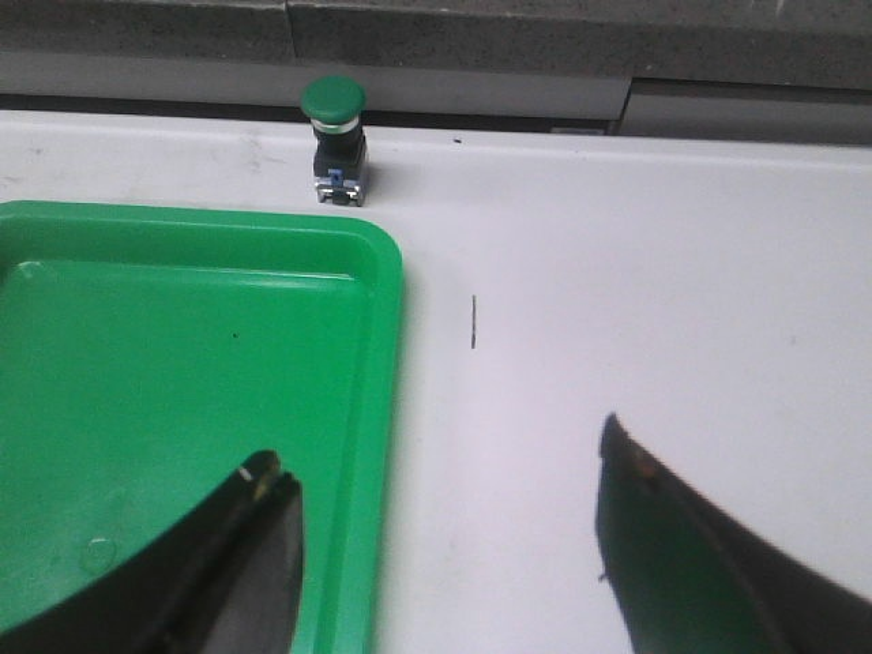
Prompt: Give your best guess for how wide the green cap seen at (334, 98) is. Answer in m. Answer in JSON.
Response: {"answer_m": 0.036}

